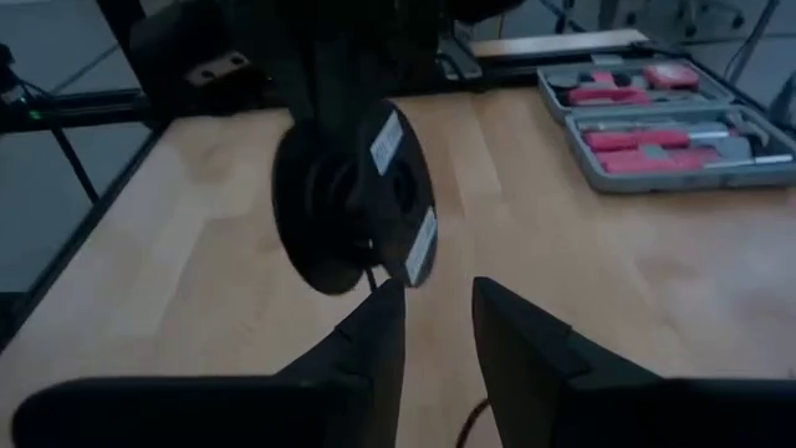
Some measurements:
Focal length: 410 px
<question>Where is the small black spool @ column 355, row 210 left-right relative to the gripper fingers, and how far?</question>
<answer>0.03 metres to the left</answer>
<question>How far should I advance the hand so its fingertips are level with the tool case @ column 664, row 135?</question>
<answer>0.33 metres</answer>
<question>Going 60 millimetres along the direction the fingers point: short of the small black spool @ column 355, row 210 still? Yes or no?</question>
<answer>no</answer>
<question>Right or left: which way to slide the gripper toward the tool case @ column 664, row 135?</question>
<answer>right</answer>
